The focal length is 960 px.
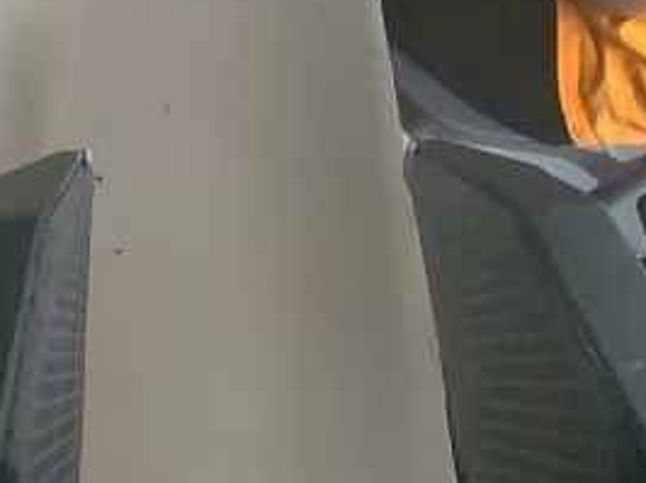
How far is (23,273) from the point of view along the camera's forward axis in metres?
0.071

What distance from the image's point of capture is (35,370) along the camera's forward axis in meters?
0.066

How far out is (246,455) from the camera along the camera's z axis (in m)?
0.129

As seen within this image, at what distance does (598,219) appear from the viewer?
7.9 centimetres

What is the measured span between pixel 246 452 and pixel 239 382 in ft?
0.035

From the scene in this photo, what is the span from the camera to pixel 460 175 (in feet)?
0.304

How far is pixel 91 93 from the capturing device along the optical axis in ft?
0.515

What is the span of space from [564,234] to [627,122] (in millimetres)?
865

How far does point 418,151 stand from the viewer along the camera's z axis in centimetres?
10.7

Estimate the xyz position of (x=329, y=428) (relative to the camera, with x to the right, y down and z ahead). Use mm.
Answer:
(0, 25, 135)

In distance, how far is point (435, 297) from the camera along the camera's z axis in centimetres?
10.0

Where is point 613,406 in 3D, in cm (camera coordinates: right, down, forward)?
(1.8, 1.0, 6.6)

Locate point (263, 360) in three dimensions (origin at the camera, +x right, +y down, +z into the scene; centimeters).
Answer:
(-0.9, 1.7, 13.8)

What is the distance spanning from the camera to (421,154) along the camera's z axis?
106 mm
